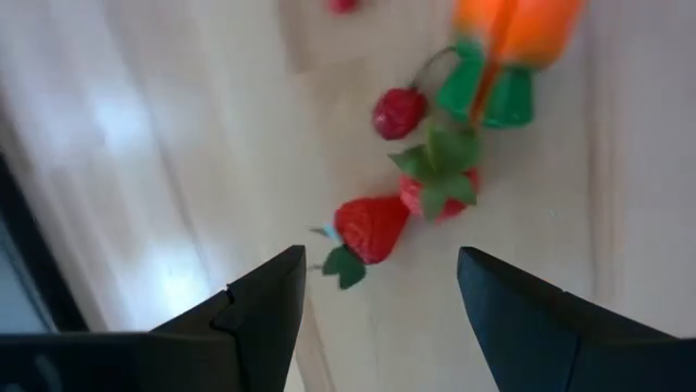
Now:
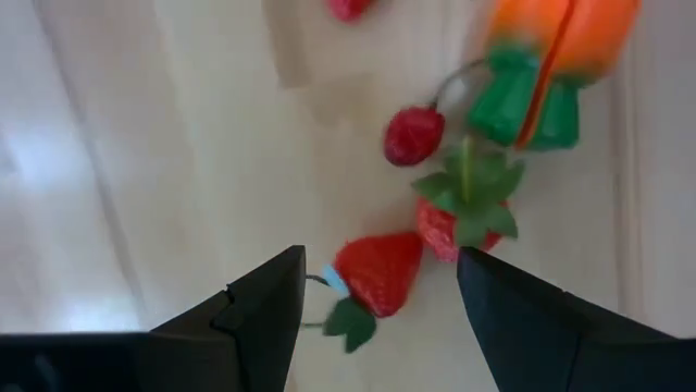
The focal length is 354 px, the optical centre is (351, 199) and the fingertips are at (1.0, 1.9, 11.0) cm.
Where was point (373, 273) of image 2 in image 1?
[362, 229]
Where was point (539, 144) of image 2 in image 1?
[494, 122]
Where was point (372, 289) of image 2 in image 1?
[361, 241]
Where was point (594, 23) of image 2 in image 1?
[532, 21]
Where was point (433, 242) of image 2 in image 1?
[408, 204]
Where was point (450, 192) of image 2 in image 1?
[415, 165]
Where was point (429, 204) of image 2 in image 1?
[406, 171]
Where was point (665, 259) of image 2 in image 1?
[635, 230]
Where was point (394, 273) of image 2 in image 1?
[378, 230]
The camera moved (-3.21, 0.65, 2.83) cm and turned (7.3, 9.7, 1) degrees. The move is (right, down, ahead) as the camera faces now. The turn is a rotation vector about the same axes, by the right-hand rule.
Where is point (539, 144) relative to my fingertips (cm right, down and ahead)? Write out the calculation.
Match in image 1: (494, 122)
Lens distortion: small
With the camera's turn undone = (494, 122) rotated by (-7.3, -9.7, -1) degrees = (425, 169)
Disparity in x = 425 - 539 = -114 px
Pixels from centre = 425 - 351 = 74 px
Depth = (focal length * move right - pixels from centre * move ahead) / disparity = (354 * (-3.21) - 74 * 2.83) / (-114) = (-1136.34 - 209.42) / (-114) = -1345.76 / (-114) = 11.8 cm
Right of the camera = (x - centre x) * depth / focal length = (539 - 351) * 11.8 / 354 = 6.3 cm
Down from the camera = (y - centre y) * depth / focal length = (144 - 199) * 11.8 / 354 = -1.8 cm
From the fingertips = (right, down, depth) - fingertips = (6.3, -1.8, 11.8) - (1.0, 1.9, 11.0) = (5.3, -3.7, 0.8) cm
Between the fingers? no
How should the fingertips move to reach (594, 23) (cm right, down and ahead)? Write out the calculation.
Match in image 1: (532, 21)
Lens distortion: small
With the camera's turn undone = (532, 21) rotated by (-7.3, -9.7, -1) degrees = (452, 81)
Disparity in x = 452 - 594 = -142 px
Pixels from centre = 452 - 351 = 101 px
Depth = (focal length * move right - pixels from centre * move ahead) / disparity = (354 * (-3.21) - 101 * 2.83) / (-142) = (-1136.34 - 285.83) / (-142) = -1422.17 / (-142) = 10.0 cm
Right of the camera ~ 7.0 cm
Down from the camera ~ -5.0 cm
From the fingertips = (right, down, depth) - fingertips = (7.0, -5.0, 10.0) - (1.0, 1.9, 11.0) = (6.0, -6.9, -1.0) cm
Between the fingers? no
